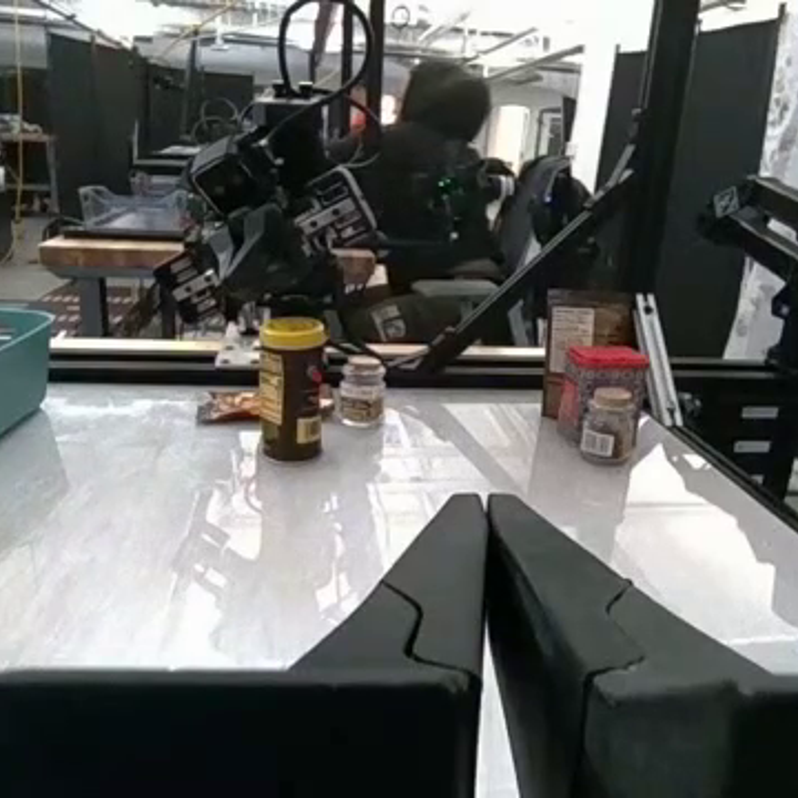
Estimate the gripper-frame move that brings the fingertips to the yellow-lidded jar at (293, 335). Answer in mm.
left 109, then down 79, then forward 425
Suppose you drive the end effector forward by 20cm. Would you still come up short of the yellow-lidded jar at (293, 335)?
Yes
